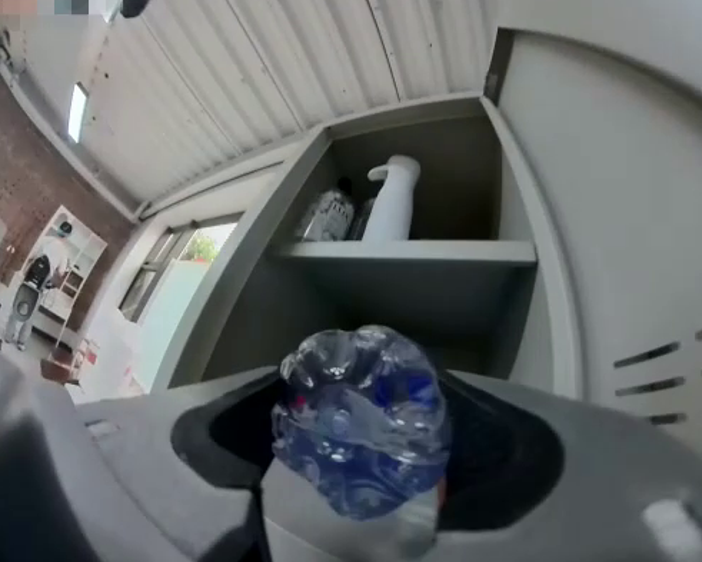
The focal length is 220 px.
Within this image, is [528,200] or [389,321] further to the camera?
[389,321]

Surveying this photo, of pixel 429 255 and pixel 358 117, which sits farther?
pixel 358 117

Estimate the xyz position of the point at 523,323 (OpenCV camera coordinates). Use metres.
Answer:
(0.157, 0.041, 0.166)

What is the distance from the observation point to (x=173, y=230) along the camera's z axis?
283.1 cm

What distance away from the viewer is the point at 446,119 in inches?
9.62

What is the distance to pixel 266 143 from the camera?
155.5 cm

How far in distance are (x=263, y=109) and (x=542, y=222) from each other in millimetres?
1862

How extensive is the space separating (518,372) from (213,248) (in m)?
2.434

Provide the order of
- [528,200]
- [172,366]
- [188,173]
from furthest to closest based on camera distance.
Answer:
[188,173]
[172,366]
[528,200]

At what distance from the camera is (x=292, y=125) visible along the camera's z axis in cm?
136.0

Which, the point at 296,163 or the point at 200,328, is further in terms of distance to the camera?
the point at 296,163

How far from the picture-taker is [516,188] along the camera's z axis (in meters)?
0.185

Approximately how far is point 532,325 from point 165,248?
394.6 cm

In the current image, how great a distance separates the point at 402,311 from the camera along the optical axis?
1.119 ft

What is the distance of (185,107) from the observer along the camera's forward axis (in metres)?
1.295

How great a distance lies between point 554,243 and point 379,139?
0.300 meters

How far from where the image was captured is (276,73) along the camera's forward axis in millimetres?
1016

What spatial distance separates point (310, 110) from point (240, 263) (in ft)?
5.074

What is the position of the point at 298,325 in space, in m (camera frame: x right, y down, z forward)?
(-0.081, 0.068, 0.325)

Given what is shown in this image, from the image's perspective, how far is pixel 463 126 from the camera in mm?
243

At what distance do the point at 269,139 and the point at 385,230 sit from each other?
1.822m

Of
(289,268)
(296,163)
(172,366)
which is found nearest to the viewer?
(172,366)

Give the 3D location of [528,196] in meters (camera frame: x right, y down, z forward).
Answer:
(0.116, -0.054, 0.111)
